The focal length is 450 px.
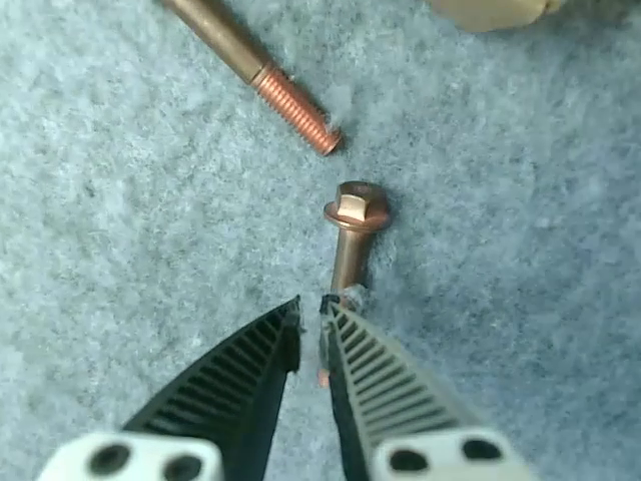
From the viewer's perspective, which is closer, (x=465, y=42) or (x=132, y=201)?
(x=465, y=42)

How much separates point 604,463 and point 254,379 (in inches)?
6.04

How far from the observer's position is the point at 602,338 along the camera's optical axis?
0.15m

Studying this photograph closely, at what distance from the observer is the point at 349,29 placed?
0.13 metres

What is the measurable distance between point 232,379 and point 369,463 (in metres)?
0.03

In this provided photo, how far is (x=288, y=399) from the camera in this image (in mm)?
170

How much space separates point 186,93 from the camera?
0.441 ft

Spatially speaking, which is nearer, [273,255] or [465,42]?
[465,42]

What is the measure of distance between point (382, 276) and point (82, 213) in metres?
0.10

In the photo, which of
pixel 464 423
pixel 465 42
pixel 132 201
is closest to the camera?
pixel 464 423

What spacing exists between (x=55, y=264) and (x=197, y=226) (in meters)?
0.05

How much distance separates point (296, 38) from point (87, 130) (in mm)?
71

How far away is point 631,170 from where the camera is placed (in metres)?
0.13

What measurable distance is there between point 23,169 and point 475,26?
141mm

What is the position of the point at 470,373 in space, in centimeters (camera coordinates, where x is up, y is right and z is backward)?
(-4.7, 5.3, -16.0)

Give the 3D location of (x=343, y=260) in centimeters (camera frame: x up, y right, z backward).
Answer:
(-0.6, 0.7, -14.0)

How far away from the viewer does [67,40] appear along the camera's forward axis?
132 mm

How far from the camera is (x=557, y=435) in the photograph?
16.7 cm

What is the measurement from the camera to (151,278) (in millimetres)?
156

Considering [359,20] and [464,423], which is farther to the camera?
[359,20]

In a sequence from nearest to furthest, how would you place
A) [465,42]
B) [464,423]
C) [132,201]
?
[464,423]
[465,42]
[132,201]

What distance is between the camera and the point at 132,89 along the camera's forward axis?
13.5 cm

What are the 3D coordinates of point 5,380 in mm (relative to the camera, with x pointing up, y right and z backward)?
(-55, -123, -176)
